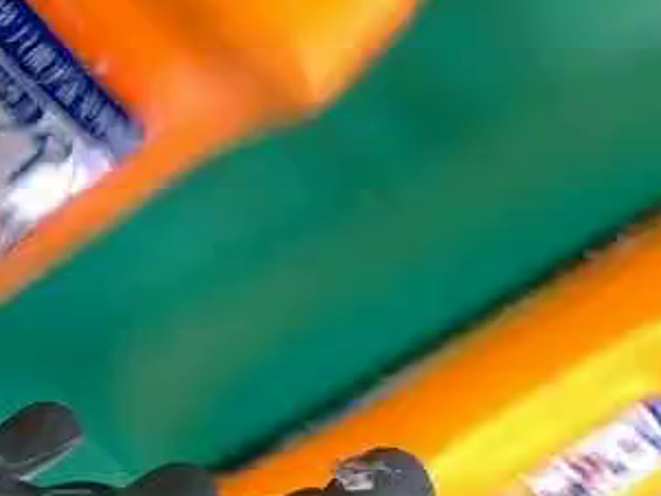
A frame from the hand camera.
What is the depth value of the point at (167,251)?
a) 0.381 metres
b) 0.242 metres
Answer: b
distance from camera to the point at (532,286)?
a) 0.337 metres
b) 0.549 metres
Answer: a
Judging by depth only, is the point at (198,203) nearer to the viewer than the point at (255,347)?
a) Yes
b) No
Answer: a
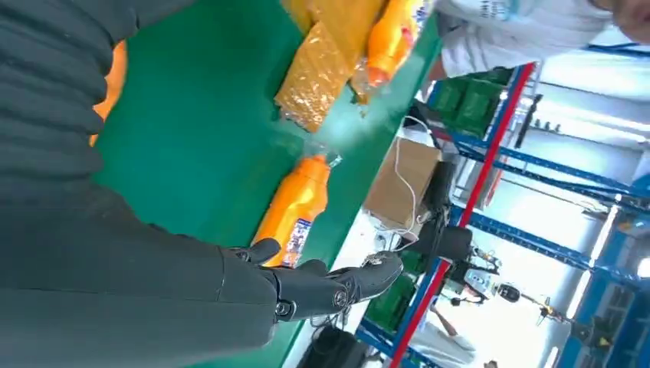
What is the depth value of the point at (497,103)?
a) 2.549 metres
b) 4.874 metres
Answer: a
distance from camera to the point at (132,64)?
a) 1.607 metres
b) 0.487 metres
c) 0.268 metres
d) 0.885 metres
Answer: c
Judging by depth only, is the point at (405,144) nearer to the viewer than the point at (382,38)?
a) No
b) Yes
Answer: a
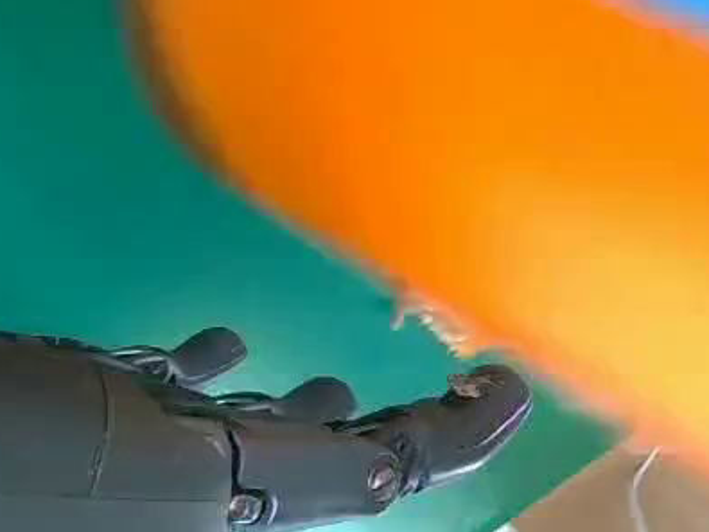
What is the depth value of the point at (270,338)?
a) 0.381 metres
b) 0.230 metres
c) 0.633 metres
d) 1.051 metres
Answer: a
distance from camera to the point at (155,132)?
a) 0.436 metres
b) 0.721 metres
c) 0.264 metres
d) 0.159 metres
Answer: c
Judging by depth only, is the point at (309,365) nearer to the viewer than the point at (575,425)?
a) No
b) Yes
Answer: b
